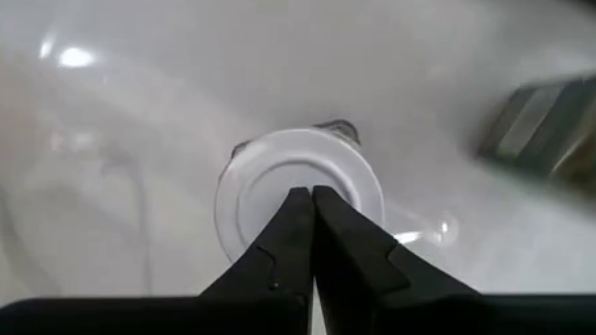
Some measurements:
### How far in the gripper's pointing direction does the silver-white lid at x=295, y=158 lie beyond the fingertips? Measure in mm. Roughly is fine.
9mm

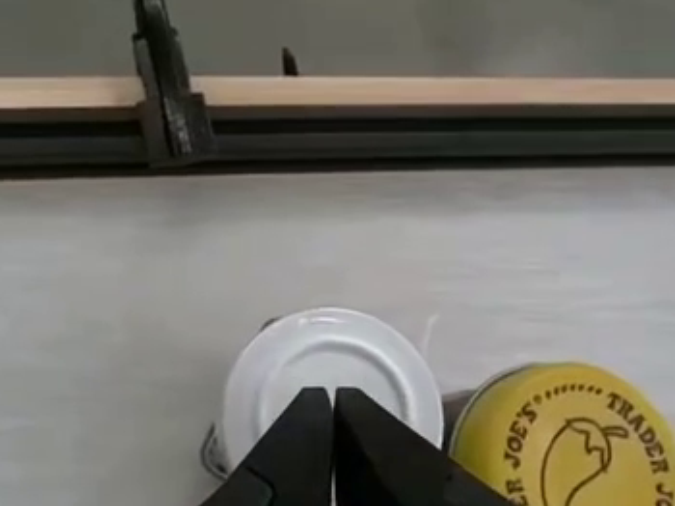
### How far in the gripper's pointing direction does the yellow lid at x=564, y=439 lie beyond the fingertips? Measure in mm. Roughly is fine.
13mm

